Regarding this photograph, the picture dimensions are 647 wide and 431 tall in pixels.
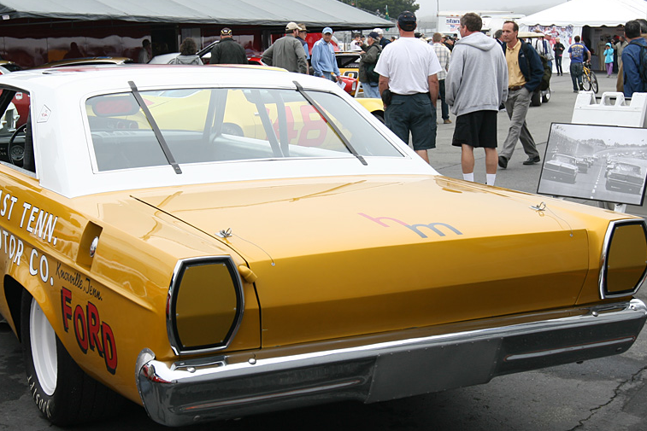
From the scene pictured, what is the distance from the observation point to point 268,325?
2602mm

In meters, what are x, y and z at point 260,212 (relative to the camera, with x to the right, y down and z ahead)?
(-0.23, -0.01, 3.06)

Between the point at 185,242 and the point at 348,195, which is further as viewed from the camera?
the point at 348,195

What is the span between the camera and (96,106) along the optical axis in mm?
3781

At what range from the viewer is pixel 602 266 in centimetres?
312

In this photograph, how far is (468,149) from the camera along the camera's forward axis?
27.2ft

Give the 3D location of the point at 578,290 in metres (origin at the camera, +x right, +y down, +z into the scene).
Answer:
(0.92, 0.27, 3.11)

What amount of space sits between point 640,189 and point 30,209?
497 cm

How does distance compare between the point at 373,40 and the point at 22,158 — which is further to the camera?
the point at 373,40

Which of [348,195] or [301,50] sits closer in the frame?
[348,195]

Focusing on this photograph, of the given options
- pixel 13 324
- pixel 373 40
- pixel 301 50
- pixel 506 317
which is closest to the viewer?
pixel 506 317

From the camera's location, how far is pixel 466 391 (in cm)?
400

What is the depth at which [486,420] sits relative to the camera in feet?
12.0

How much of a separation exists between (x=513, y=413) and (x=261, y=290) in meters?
1.68

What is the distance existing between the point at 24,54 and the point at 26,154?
17.9 meters

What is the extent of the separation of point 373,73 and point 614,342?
11.7 metres

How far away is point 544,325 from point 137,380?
1.43 m

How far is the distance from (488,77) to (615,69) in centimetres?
3072

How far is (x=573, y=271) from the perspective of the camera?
3058mm

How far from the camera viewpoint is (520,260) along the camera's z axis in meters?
2.95

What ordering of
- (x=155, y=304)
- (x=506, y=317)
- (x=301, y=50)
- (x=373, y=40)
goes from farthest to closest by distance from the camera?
(x=373, y=40), (x=301, y=50), (x=506, y=317), (x=155, y=304)

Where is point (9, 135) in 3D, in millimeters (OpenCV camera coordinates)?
(-1671, -428, 4415)

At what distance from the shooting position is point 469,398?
391 cm
